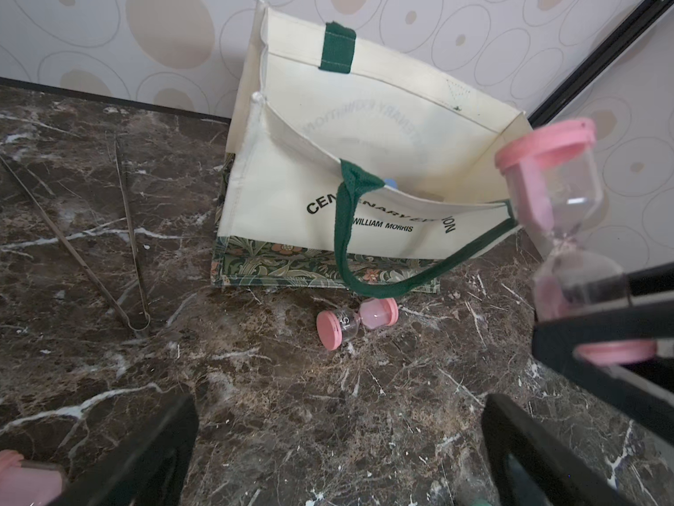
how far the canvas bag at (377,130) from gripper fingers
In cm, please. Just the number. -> 35.3
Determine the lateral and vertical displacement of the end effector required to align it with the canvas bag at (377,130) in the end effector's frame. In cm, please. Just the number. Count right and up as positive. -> 5.0, 3.4
